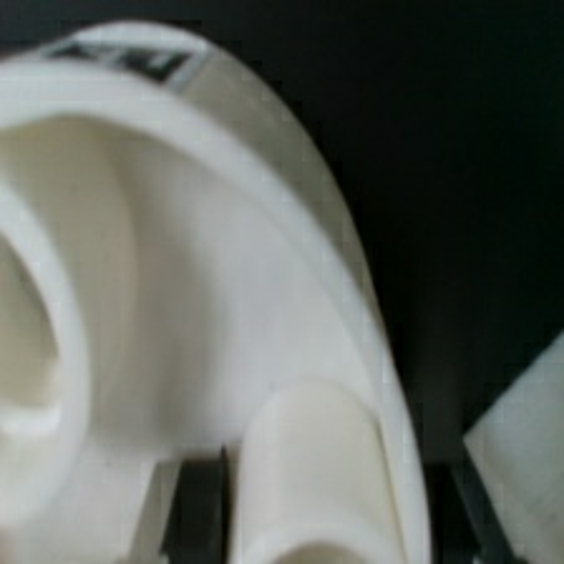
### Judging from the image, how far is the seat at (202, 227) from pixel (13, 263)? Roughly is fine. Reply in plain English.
In the real scene, the seat at (202, 227) and pixel (13, 263) are separated by 0.03 m, point to point.

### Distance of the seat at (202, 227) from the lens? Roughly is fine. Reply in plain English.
The seat at (202, 227) has a depth from the camera of 0.07 m.

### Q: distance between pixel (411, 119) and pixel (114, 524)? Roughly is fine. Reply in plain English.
Between pixel (411, 119) and pixel (114, 524), the distance is 0.08 m.

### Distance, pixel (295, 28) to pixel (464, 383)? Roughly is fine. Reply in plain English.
The actual distance between pixel (295, 28) and pixel (464, 383) is close to 0.06 m.

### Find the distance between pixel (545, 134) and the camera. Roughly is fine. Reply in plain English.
From the look of it, pixel (545, 134) is 0.08 m from the camera.

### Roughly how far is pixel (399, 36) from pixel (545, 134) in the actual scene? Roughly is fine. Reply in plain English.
The real-world distance between pixel (399, 36) and pixel (545, 134) is approximately 0.03 m.

